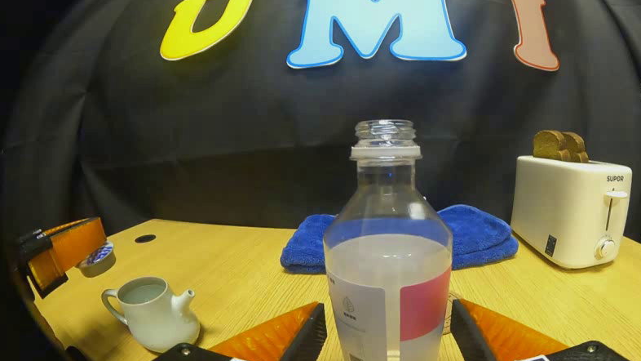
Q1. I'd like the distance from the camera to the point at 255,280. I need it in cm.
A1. 32.5

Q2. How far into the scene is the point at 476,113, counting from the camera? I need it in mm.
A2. 425

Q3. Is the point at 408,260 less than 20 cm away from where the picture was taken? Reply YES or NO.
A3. YES

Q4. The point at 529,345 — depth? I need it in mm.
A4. 58

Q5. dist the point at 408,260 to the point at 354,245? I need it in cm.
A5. 2.2

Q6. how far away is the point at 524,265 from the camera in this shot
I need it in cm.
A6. 25.8

